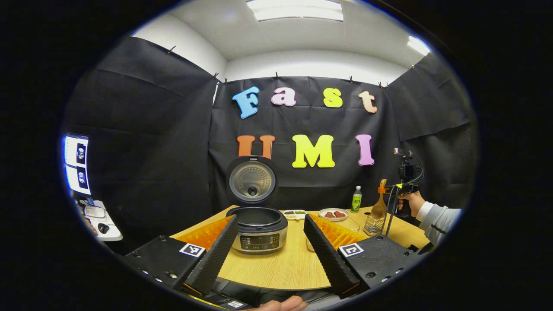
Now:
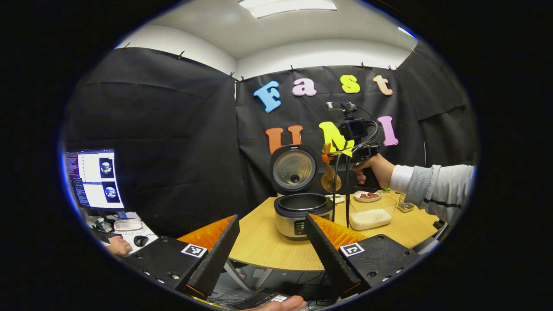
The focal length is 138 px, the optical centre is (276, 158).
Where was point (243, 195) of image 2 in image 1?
[207, 200]
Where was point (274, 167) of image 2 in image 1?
[231, 177]
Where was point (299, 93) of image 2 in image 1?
[278, 103]
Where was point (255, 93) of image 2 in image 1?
[234, 97]
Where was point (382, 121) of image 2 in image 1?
[360, 139]
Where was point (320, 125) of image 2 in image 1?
[294, 137]
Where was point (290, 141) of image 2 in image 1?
[261, 150]
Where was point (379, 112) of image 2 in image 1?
[357, 130]
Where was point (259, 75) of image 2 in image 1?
[242, 79]
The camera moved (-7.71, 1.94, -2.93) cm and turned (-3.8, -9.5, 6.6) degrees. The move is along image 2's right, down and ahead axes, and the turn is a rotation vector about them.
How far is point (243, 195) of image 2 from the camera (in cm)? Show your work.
Same point in image 1: (207, 200)
Lens distortion: too large to triangulate
Estimated depth ≈ 116.2 cm
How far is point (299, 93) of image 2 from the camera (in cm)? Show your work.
Same point in image 1: (278, 103)
Lens distortion: too large to triangulate
Estimated depth ≈ 108.7 cm
